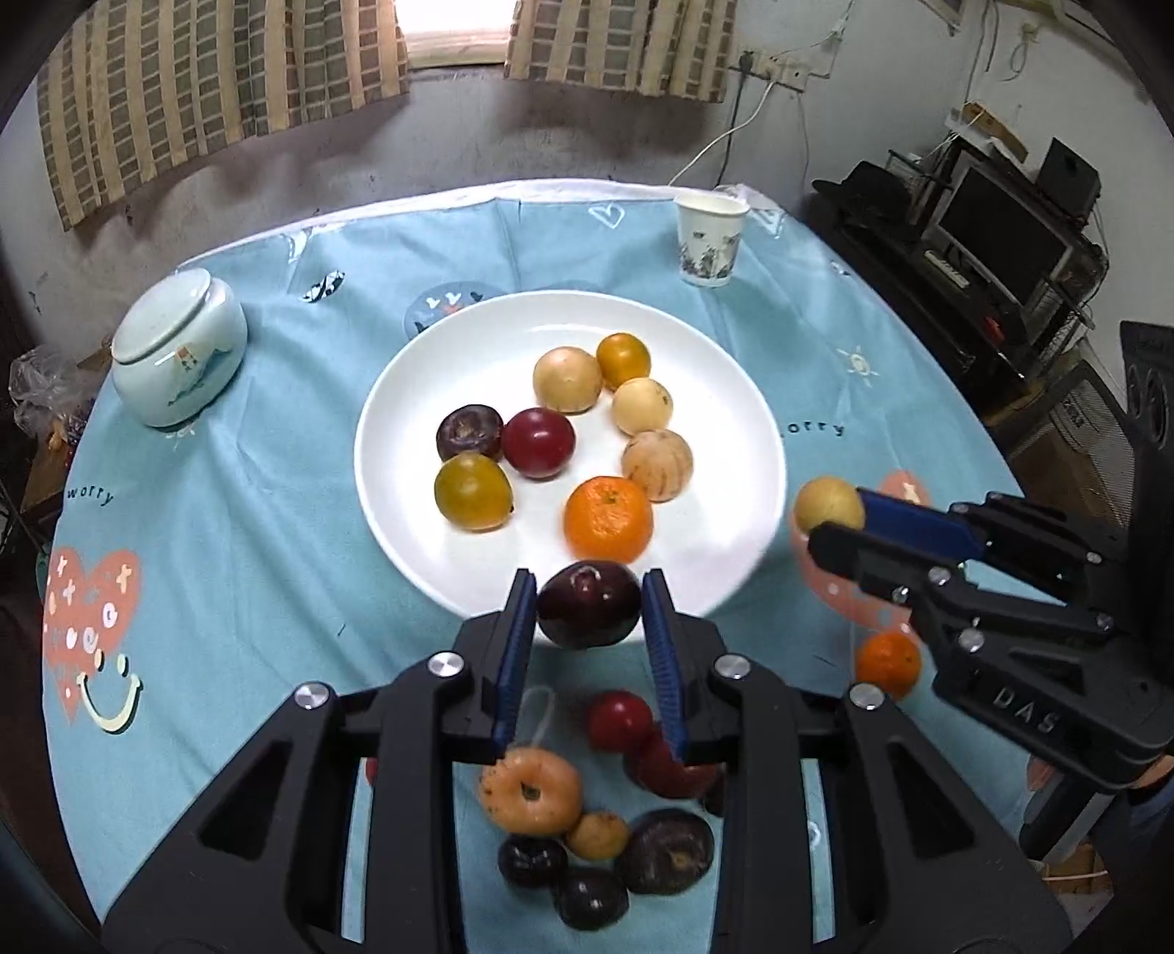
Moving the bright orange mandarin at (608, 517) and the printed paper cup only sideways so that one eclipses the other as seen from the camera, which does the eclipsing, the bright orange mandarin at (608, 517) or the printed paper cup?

the bright orange mandarin

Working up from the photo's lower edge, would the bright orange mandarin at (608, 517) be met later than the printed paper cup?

no

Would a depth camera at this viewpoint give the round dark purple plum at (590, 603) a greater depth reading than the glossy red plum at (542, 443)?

no

